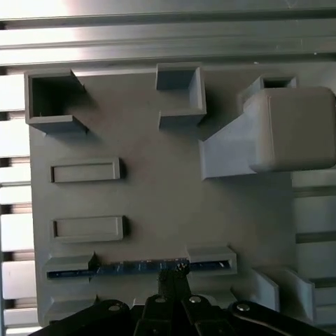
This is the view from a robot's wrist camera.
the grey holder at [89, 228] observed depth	22 cm.
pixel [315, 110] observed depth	10 cm.
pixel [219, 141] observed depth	17 cm.
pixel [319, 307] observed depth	24 cm.
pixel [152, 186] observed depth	23 cm.
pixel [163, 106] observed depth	23 cm.
